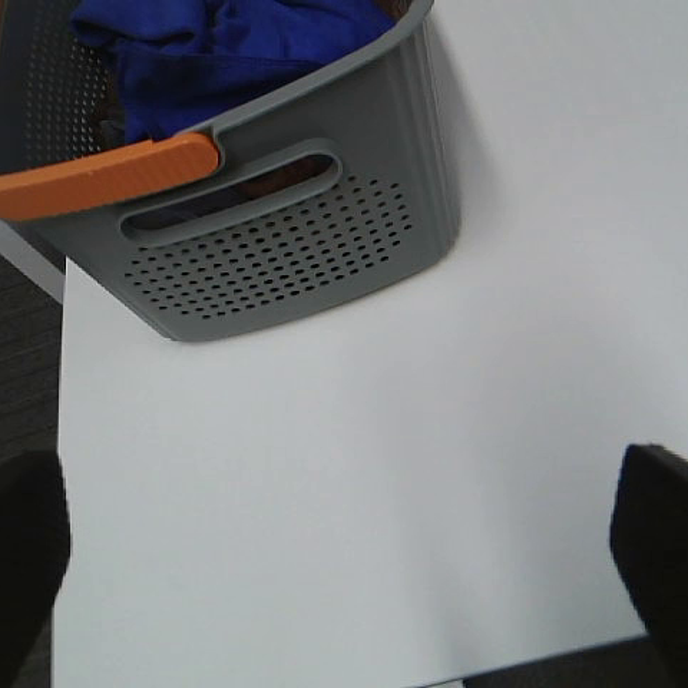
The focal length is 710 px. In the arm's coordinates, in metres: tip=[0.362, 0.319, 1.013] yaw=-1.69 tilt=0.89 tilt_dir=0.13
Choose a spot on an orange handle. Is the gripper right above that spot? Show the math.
Orange handle: at (72, 179)
Where the gripper would land: (489, 632)
Offset right in the image ≈ -0.157 m
Offset up in the image ≈ 0.181 m
Image right, in the arm's axes = (cos(yaw), sin(yaw)) = (cos(-1.69), sin(-1.69)) = (-0.119, -0.993)
Image up, in the arm's axes = (-sin(yaw), cos(yaw)) = (0.993, -0.119)
Move = offset right × image right + offset up × image up = -0.157 × (-0.119, -0.993) + 0.181 × (0.993, -0.119) = (0.198, 0.134) m
Target = tip + move = (0.362, 0.319) + (0.198, 0.134) = (0.560, 0.453) m
Distance to move = √(0.198² + 0.134²) = 0.239 m
Lined up (within 0.02 m)? 0.239 ≥ 0.02, so no
